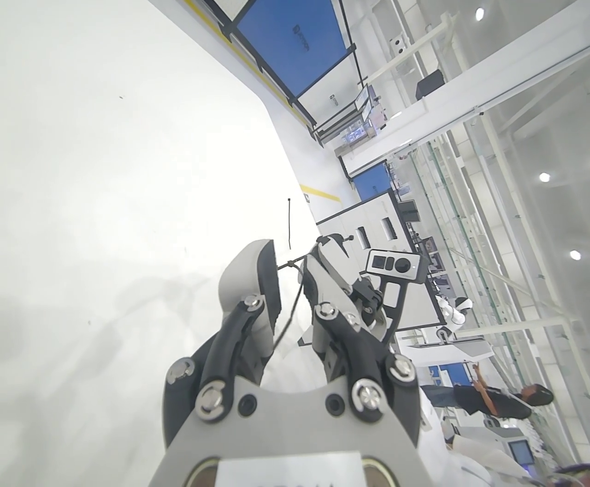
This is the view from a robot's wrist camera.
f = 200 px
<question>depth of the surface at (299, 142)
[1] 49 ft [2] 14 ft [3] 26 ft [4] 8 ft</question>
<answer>4</answer>
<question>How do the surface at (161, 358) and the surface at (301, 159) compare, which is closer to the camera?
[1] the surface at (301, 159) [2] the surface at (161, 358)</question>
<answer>2</answer>
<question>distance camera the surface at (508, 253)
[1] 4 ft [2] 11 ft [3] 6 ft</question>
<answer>2</answer>
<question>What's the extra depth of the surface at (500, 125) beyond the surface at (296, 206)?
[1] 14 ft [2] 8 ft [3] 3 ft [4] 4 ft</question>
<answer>2</answer>
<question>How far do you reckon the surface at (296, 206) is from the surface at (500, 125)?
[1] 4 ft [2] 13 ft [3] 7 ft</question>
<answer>2</answer>
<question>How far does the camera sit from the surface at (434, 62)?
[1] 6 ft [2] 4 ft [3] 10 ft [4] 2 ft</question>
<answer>3</answer>
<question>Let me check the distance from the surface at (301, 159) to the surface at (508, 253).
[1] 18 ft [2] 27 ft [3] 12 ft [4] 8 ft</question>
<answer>3</answer>
